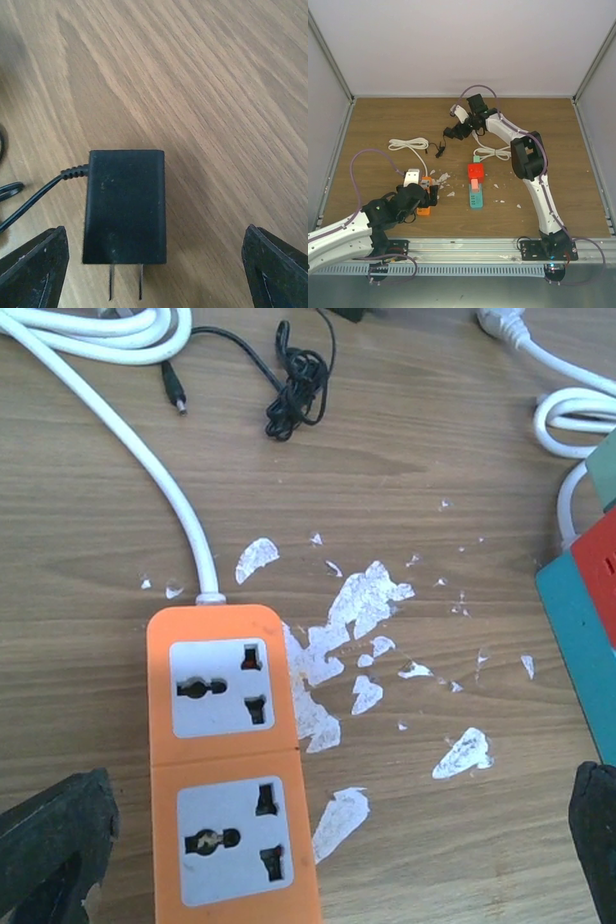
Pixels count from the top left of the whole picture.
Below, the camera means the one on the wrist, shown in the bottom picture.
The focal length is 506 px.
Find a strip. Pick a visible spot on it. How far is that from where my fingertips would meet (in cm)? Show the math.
Where the fingertips would meet: at (343, 802), depth ≈ 9.5 cm
Strip: at (226, 757), depth ≈ 16.5 cm
Ahead = object depth − fingertip depth = 16.5 − 9.5 = 7.0 cm
Right of the fingertips ≈ -3.8 cm
Down from the fingertips ≈ 1.1 cm
Total distance = √(ahead² + right² + down²) = √(7.0² + (-3.8)² + 1.1²) = 8.0 cm
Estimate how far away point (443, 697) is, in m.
0.231
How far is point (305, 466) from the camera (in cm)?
26.2
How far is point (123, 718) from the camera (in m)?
0.190
